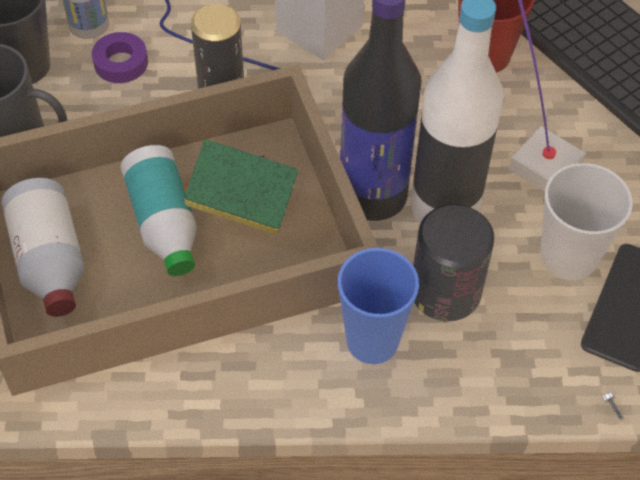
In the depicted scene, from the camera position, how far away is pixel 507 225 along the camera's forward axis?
1.295 m

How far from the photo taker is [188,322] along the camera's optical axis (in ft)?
3.846

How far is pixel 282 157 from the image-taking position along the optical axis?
134.0cm

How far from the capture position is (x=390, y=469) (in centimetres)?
203.8

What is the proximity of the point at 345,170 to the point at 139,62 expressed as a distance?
0.306m

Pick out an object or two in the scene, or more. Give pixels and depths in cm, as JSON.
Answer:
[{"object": "bottle", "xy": [44, 242], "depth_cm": 119.5}]

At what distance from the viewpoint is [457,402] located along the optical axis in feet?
3.865

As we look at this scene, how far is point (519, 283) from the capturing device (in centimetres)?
125.5

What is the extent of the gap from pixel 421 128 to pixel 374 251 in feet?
0.460

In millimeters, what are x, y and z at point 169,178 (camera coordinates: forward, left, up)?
(1246, 156, 64)

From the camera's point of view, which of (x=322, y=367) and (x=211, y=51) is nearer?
(x=322, y=367)

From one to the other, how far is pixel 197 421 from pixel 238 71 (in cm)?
39.5

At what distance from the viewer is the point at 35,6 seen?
1.374m

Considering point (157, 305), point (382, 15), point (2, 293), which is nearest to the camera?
point (382, 15)

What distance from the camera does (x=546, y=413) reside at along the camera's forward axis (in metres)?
1.173

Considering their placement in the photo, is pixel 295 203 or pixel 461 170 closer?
pixel 461 170

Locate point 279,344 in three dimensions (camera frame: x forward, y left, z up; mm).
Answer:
(1212, 41, -105)

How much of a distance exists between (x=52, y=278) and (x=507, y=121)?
54.2 centimetres
